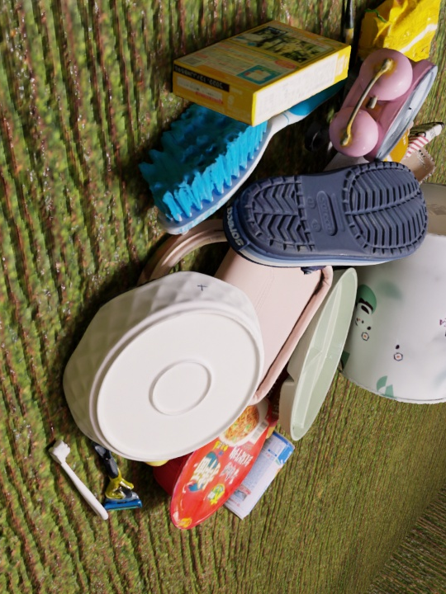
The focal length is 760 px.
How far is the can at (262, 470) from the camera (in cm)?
113.6
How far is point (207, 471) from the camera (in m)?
0.904
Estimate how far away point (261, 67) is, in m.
0.623
